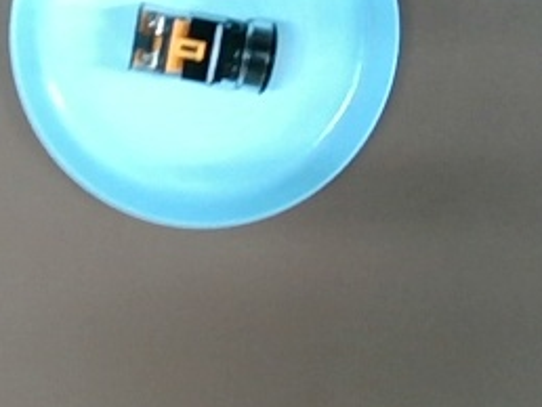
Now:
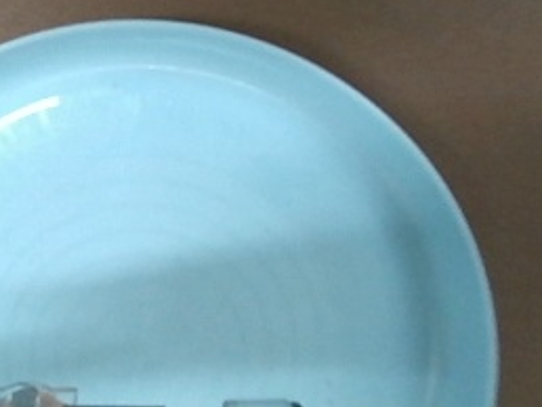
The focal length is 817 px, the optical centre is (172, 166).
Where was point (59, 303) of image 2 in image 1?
out of view
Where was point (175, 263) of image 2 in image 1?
out of view
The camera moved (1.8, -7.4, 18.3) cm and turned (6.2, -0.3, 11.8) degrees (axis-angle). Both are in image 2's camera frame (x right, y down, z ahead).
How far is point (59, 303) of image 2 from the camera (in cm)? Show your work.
In image 1: out of view, so can't triangulate
Depth by eye: about 22.0 cm
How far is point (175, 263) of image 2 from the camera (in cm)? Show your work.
In image 1: out of view, so can't triangulate
Depth by eye: about 21.9 cm
